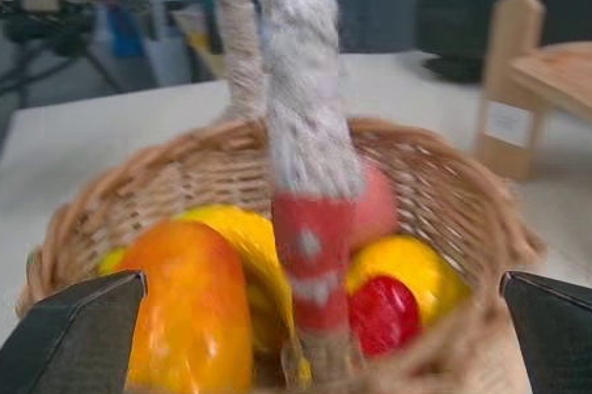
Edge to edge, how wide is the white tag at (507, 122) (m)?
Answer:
0.036 m.
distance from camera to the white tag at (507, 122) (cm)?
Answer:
42.6 cm.
